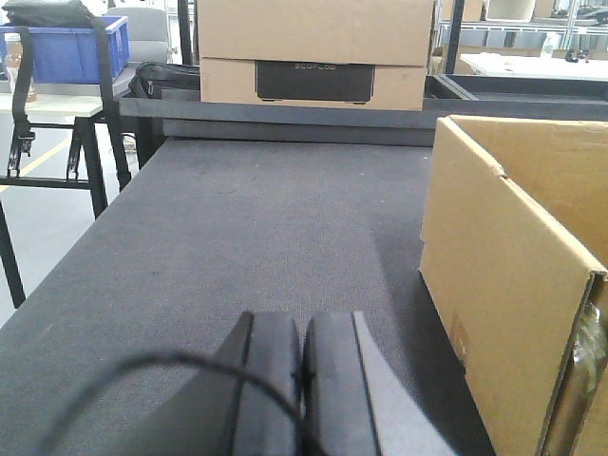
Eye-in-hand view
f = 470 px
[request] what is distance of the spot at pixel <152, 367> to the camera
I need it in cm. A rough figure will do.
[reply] I'd say 43 cm.
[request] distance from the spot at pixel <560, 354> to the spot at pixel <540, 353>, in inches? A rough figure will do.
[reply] Just about 1 in.
